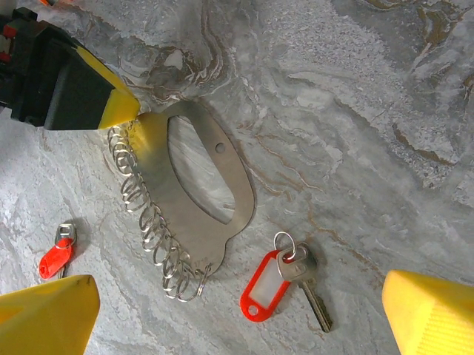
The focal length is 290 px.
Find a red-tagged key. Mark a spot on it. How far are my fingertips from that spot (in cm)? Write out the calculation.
Where the fingertips would meet: at (241, 287), depth ≈ 9.3 cm
Red-tagged key: at (264, 292), depth ≈ 18.5 cm
Forward = object depth - fingertip depth = 18.5 - 9.3 = 9.2 cm
Right of the fingertips ≈ 1.6 cm
Down from the fingertips ≈ 3.8 cm
Distance = sqrt(forward^2 + right^2 + down^2) = sqrt(9.2^2 + 1.6^2 + 3.8^2) = 10.1 cm
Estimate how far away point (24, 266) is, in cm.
27.7
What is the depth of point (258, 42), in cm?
22.9
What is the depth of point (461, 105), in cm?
16.7
